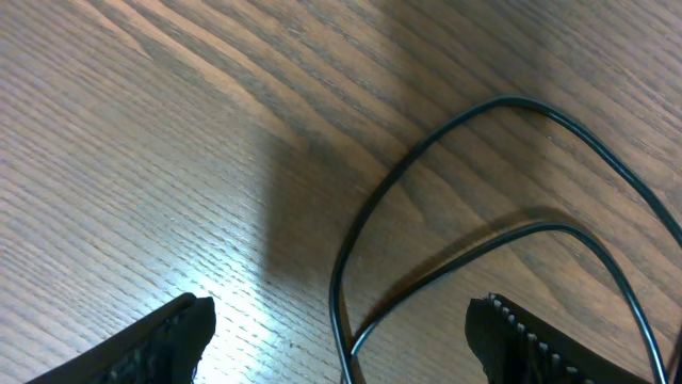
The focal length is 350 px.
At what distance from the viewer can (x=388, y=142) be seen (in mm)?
150

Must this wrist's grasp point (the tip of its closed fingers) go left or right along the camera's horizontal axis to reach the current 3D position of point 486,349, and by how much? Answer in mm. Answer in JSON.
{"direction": "right", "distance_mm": 39}

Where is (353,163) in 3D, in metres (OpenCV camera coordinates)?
(0.004, -0.012, 0.149)

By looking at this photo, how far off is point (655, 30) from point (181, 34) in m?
0.210

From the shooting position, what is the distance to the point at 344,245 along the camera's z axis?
149mm

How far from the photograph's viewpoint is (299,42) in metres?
0.147

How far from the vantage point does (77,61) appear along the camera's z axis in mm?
141

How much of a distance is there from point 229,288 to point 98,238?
58mm

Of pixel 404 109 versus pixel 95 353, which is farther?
pixel 404 109

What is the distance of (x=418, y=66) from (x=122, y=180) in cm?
13.4

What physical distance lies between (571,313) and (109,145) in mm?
215

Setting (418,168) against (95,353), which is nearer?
(95,353)

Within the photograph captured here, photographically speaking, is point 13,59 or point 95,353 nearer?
point 95,353

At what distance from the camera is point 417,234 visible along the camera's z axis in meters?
0.151

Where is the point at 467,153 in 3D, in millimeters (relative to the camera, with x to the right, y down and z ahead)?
(54, -17, 152)

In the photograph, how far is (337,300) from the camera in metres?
0.148

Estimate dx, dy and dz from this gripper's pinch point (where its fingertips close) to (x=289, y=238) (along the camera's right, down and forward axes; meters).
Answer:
(-0.022, -0.014, 0.052)

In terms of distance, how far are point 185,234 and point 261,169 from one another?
1.65 inches

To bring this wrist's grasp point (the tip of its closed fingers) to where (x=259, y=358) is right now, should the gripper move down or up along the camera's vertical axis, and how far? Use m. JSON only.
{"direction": "down", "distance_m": 0.038}

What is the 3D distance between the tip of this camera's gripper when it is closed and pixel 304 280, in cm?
5.6

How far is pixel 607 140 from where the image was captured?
155 millimetres

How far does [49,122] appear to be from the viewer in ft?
0.462

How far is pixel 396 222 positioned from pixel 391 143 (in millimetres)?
34

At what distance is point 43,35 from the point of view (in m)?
0.140

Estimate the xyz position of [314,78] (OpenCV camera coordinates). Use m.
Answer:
(-0.012, -0.049, 0.147)
